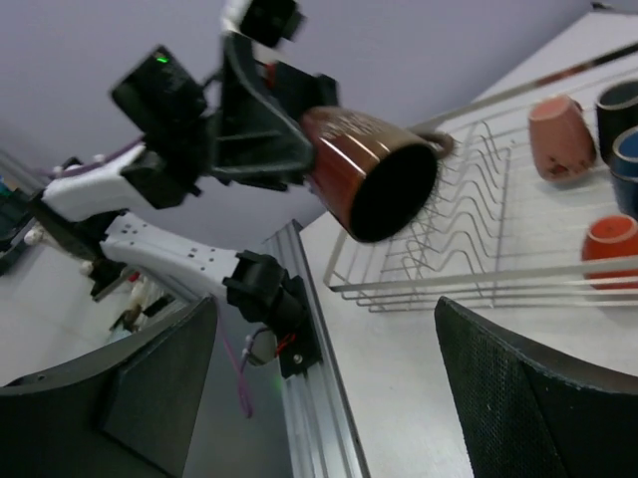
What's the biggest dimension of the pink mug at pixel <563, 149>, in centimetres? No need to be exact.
10 cm.

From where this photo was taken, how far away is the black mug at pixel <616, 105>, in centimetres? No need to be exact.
41 cm.

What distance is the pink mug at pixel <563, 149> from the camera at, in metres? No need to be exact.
0.46 m.

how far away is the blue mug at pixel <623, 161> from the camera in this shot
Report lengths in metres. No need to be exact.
0.36 m.

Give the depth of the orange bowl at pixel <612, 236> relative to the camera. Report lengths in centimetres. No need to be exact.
34 cm.

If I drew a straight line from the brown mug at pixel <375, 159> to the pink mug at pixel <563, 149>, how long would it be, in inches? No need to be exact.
14 in.

